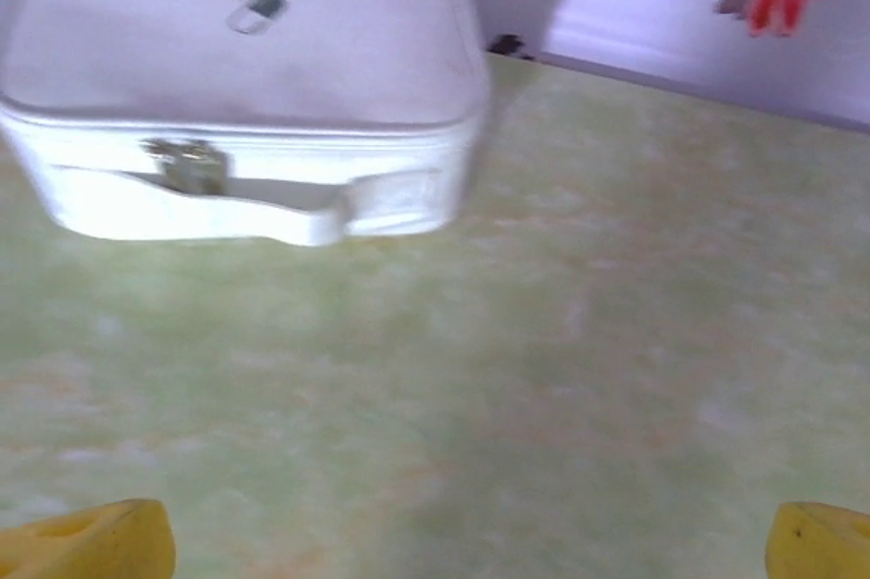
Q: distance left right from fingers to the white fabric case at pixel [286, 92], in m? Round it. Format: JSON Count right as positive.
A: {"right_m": -0.10}
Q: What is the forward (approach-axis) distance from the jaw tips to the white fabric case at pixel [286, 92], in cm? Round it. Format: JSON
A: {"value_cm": 25}
